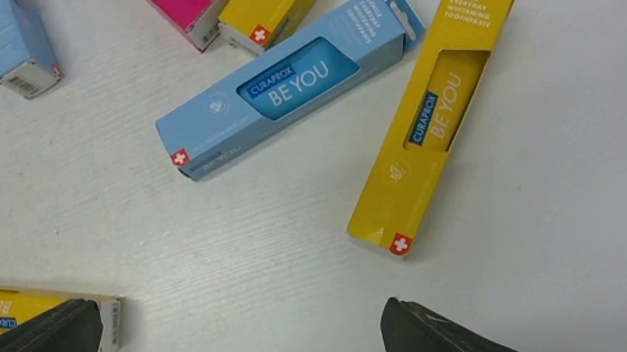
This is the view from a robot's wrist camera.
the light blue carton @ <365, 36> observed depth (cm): 29
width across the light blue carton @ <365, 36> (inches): 2
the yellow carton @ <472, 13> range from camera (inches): 11
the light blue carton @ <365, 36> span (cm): 17
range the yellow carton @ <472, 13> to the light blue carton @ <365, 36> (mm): 59
